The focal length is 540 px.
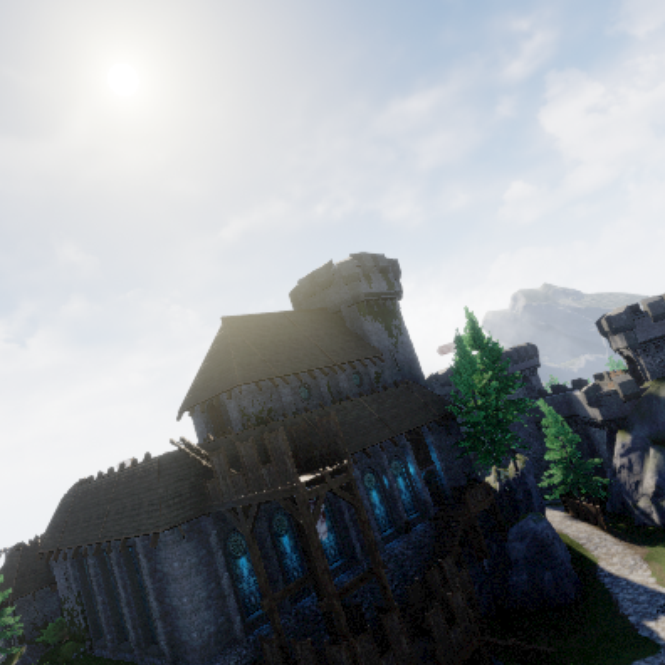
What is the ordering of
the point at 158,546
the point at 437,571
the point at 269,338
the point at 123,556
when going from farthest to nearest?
the point at 269,338
the point at 437,571
the point at 123,556
the point at 158,546

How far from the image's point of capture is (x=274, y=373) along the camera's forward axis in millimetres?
34903

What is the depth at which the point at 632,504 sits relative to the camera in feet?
159

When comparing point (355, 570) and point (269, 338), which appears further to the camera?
point (269, 338)

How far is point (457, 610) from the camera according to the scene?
969 inches

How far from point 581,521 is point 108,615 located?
128 ft

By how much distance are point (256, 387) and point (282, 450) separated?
44.5 feet

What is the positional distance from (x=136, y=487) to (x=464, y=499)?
20.4m

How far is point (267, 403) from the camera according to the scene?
3412 cm

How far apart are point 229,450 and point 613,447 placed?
40.5 metres

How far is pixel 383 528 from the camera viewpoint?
33.6 meters

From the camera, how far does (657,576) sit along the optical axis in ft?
124

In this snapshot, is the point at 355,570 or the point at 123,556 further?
the point at 355,570

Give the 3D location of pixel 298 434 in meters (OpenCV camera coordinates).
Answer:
(-1.72, 4.75, 24.49)

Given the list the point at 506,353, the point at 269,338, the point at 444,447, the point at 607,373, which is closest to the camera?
the point at 269,338

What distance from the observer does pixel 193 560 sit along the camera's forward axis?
2367 cm

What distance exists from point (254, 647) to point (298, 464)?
8.36 m

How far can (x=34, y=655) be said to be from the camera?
36.6 m

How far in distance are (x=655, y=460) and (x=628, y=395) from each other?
631 cm

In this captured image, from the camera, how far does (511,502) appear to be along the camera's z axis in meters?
42.7

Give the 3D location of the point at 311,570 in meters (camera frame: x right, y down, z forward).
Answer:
(-1.10, 10.95, 24.44)

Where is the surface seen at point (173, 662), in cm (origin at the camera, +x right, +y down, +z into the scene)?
(-717, 1480, 2317)

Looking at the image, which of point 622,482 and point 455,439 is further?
point 622,482
